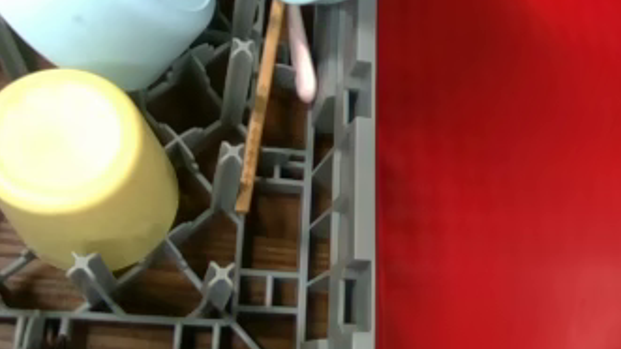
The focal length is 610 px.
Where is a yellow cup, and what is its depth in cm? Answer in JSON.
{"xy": [75, 171], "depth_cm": 21.6}
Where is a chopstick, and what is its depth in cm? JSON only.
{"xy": [271, 55], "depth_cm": 34.4}
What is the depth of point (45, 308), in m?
0.303
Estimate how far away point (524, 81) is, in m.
0.443
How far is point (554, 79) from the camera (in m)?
0.453
